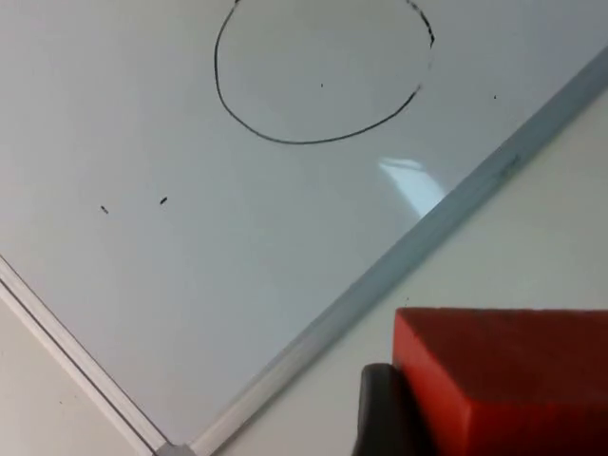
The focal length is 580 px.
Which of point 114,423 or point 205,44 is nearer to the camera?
point 114,423

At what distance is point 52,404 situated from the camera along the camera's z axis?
36.7 centimetres

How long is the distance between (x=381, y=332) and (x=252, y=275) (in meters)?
0.092

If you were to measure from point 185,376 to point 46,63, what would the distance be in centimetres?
22.6

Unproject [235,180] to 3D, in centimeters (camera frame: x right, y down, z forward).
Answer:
(-4.7, -3.8, 38.1)

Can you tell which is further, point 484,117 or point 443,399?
point 484,117

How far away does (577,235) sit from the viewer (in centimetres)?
39.2

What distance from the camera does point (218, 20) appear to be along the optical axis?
39.4 centimetres

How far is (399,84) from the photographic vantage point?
0.393 meters

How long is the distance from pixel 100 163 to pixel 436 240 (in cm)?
22.6

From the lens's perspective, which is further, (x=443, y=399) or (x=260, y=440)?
(x=260, y=440)

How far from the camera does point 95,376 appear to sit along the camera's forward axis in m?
0.366

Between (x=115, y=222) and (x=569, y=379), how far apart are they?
0.334 metres

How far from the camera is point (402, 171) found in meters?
0.387

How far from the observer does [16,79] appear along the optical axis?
38.8 centimetres

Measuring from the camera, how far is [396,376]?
107 mm

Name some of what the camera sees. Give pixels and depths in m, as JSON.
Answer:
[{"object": "circle", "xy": [323, 77], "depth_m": 0.391}, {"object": "red cube", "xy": [503, 381], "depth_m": 0.085}]

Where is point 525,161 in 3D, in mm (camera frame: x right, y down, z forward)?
(147, -52, 396)
